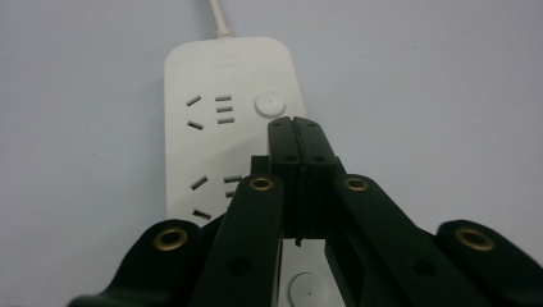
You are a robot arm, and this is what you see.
The camera's distance to the white power strip at (218, 128) comes out to 12.9 cm.
Taking depth into account, pixel (87, 186) and the white power strip at (218, 128) are 8.0 cm apart.
From the lens, pixel (484, 161) is about 16.6 cm away.
Looking through the camera, pixel (78, 90) is about 17.1 cm away.
From the lens, pixel (105, 164) is about 15.2 cm away.
In camera coordinates, pixel (405, 165) has a depth of 16.2 cm.
Between pixel (27, 55) and pixel (87, 186), the one closer to the camera is pixel (87, 186).
The depth of pixel (470, 141) is 17.1 cm.
